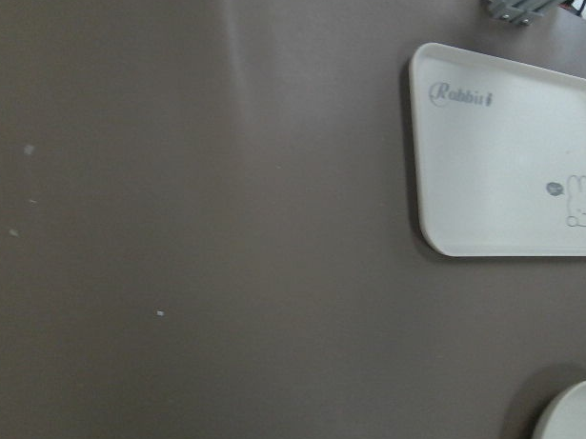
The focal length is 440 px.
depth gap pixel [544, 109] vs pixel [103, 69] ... 148 millimeters
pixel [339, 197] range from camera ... 406 millimeters
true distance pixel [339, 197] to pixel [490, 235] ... 168 millimeters
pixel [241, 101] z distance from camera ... 391 millimeters
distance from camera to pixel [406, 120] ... 444 millimeters
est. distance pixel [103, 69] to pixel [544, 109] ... 463 millimeters
